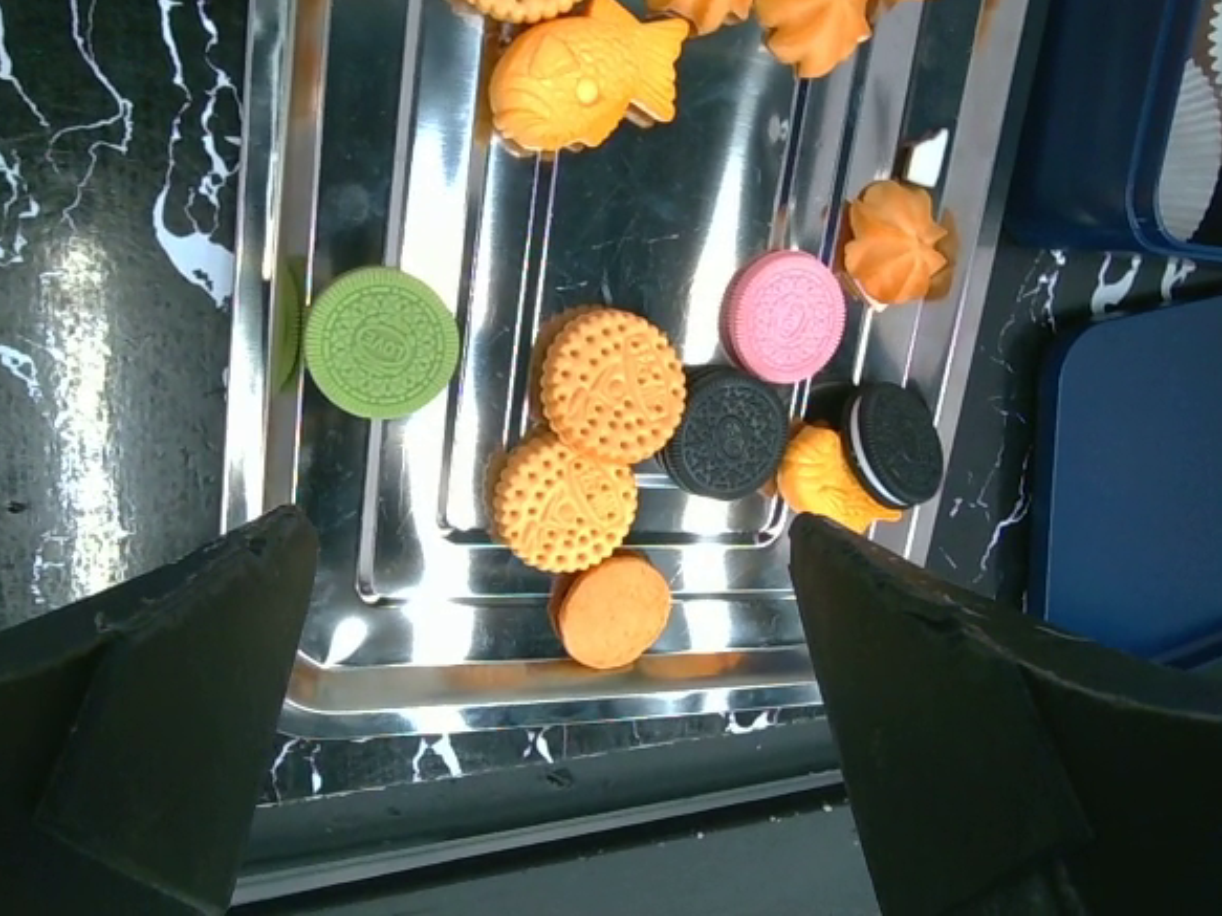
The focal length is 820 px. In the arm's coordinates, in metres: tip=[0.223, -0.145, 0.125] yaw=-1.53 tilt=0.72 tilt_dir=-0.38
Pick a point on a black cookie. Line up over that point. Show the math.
Black cookie: at (728, 443)
Going straight down, the gripper lands at: (436, 406)
Gap right in the picture ~ 0.095 m
Gap up in the picture ~ -0.015 m
Picture right, in the arm's axes = (cos(yaw), sin(yaw)) = (cos(-1.53), sin(-1.53)) = (0.041, -0.999)
Picture up, in the arm's axes = (-sin(yaw), cos(yaw)) = (0.999, 0.041)
Move = gap right * picture right + gap up * picture up = 0.095 * (0.041, -0.999) + (-0.015) * (0.999, 0.041) = (-0.011, -0.096) m
New position = tip + move = (0.223, -0.145) + (-0.011, -0.096) = (0.212, -0.241) m
Distance to move = sqrt((-0.011)**2 + (-0.096)**2) = 0.097 m
Lined up already (within 0.02 m)? 0.097 >= 0.02, so no
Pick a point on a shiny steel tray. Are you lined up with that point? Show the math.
Shiny steel tray: at (376, 162)
Going straight down, the gripper lands at: (436, 406)
Gap right in the picture ~ -0.016 m
Gap up in the picture ~ 0.073 m
Picture right, in the arm's axes = (cos(yaw), sin(yaw)) = (cos(-1.53), sin(-1.53)) = (0.041, -0.999)
Picture up, in the arm's axes = (-sin(yaw), cos(yaw)) = (0.999, 0.041)
Move = gap right * picture right + gap up * picture up = -0.016 * (0.041, -0.999) + 0.073 * (0.999, 0.041) = (0.072, 0.019) m
New position = tip + move = (0.223, -0.145) + (0.072, 0.019) = (0.295, -0.126) m
Distance to move = sqrt(0.072**2 + 0.019**2) = 0.074 m
Lined up (within 0.02 m)? 0.074 >= 0.02, so no
